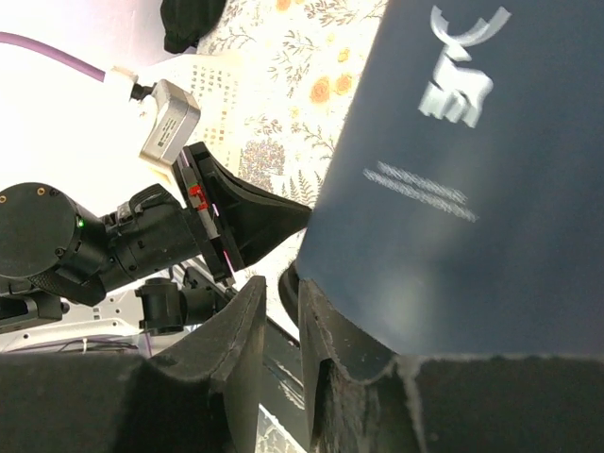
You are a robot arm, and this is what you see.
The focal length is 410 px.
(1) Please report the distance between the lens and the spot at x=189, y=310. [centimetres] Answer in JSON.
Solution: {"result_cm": 66.8}
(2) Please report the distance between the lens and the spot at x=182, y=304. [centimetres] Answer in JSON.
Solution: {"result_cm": 66.3}
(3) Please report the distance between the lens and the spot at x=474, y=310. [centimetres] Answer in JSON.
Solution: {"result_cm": 19.6}
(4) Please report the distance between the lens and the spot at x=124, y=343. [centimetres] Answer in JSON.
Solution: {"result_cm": 57.7}
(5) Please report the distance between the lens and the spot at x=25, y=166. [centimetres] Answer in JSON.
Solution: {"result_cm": 71.9}
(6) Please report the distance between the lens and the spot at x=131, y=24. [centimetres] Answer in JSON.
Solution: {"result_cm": 76.1}
